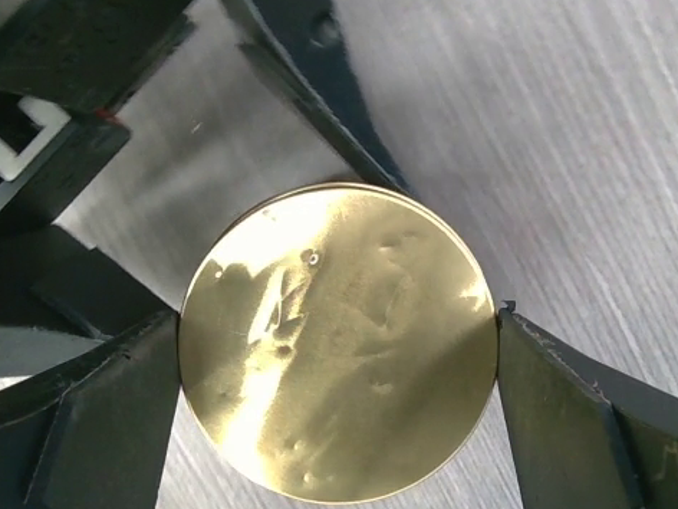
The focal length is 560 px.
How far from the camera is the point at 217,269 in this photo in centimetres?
13.7

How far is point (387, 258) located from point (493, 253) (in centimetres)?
8.1

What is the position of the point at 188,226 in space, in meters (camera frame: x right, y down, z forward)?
(-0.055, -0.010, 0.209)

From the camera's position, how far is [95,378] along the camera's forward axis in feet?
0.317

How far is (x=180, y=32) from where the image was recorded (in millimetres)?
157

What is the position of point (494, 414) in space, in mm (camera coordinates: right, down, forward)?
(59, 61, 210)

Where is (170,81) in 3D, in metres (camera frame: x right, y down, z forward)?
(-0.061, -0.062, 0.204)

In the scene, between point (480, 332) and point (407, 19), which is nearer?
point (480, 332)

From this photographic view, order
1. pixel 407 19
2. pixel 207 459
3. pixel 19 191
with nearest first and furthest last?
pixel 19 191, pixel 407 19, pixel 207 459

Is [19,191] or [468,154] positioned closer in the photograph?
[19,191]

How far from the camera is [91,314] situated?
14.1 centimetres

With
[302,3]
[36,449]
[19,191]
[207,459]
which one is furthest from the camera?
[207,459]

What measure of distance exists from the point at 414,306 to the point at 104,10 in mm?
90

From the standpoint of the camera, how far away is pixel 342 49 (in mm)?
129

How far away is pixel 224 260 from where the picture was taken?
0.137m

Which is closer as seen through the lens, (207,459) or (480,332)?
(480,332)

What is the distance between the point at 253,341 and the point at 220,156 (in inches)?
3.57

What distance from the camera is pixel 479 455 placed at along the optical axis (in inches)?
8.35

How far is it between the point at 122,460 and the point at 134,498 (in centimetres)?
1.1

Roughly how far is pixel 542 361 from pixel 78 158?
0.125 meters

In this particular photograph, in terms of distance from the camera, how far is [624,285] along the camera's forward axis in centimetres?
20.2

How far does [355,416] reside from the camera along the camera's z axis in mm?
140

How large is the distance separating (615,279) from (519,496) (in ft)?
0.297
